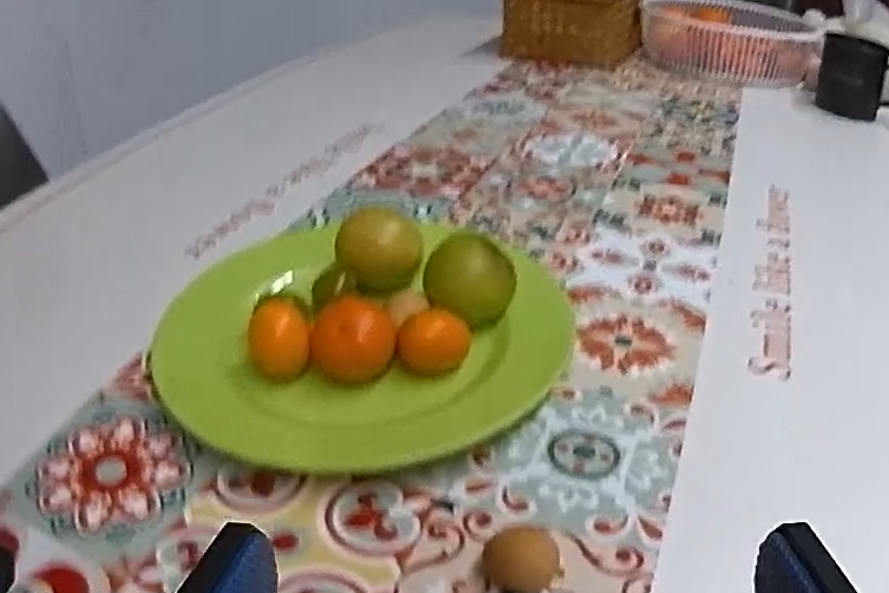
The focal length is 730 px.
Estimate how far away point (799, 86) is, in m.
0.897
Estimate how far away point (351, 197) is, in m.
0.539
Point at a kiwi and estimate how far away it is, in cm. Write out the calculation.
Position in the image: (522, 558)
Edge pixels: (481, 561), (560, 561)
Size in the image = 560 - 481 = 79 px
True size: about 2.9 cm
Distance from the camera = focal length * true size / size in the image = 730 * 2.9 / 79 = 26.8 cm
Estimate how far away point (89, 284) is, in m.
0.434
